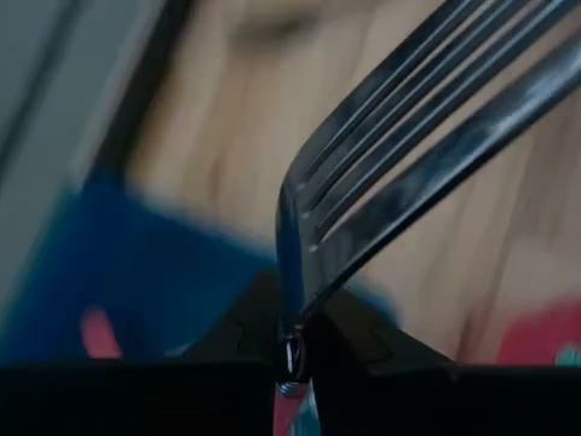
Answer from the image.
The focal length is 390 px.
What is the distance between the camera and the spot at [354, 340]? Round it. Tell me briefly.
Roughly 3 inches.
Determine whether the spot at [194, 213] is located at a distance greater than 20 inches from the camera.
no
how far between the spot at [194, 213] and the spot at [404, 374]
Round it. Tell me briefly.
9 inches
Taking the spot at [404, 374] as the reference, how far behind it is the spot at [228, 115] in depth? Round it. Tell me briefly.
9 inches behind.
